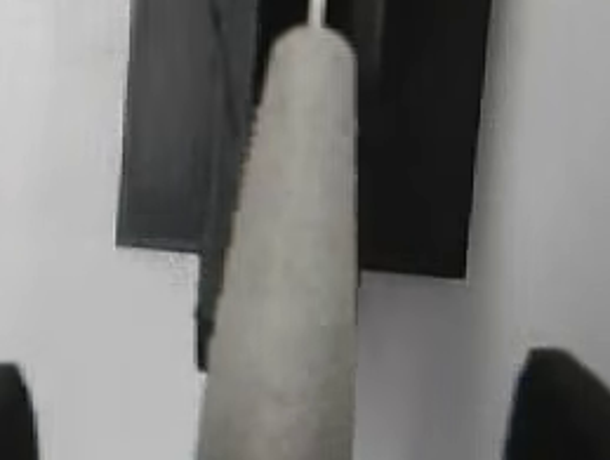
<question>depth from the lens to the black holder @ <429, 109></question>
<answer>around 26.3 cm</answer>
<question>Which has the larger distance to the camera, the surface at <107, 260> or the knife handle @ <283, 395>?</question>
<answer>the surface at <107, 260></answer>
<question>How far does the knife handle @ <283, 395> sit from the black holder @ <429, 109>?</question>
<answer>around 15.6 cm</answer>
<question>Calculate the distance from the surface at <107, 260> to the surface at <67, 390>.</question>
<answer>around 3.3 cm</answer>
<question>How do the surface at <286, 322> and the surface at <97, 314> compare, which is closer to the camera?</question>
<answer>the surface at <286, 322></answer>
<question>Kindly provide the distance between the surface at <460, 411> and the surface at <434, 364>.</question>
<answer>around 1.3 cm</answer>
